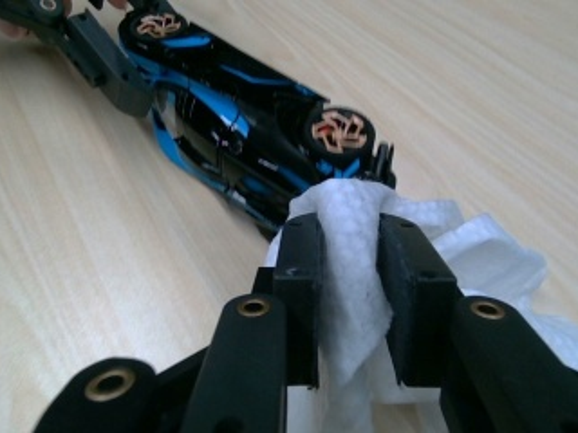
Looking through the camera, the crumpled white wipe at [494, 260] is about 11.4 cm away.
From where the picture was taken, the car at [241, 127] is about 15.2 cm away.
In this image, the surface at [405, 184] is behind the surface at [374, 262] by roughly 9.5 cm.
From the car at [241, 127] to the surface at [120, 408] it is 11.7 cm.
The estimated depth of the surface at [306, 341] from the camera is 7.1 cm.
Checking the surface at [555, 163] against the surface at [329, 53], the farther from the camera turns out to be the surface at [329, 53].
